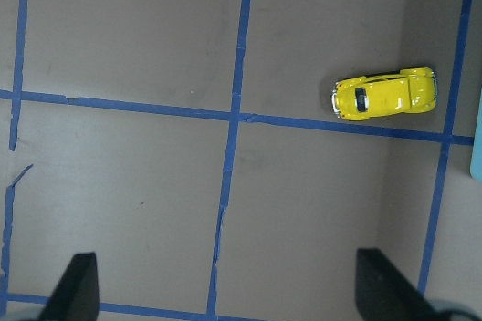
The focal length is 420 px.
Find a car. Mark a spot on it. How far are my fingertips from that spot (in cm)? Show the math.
Where the fingertips would meet: pixel (224, 262), depth ≈ 16.0 cm
Car: pixel (360, 98), depth ≈ 44.3 cm
Forward = object depth - fingertip depth = 44.3 - 16.0 = 28.3 cm
Right of the fingertips ≈ 16.1 cm
Down from the fingertips ≈ -6.6 cm
Straight-line distance = sqrt(forward^2 + right^2 + down^2) = sqrt(28.3^2 + 16.1^2 + (-6.6)^2) = 33.2 cm
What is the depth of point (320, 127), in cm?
47.7
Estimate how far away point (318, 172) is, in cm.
48.2
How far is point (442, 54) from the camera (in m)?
0.47
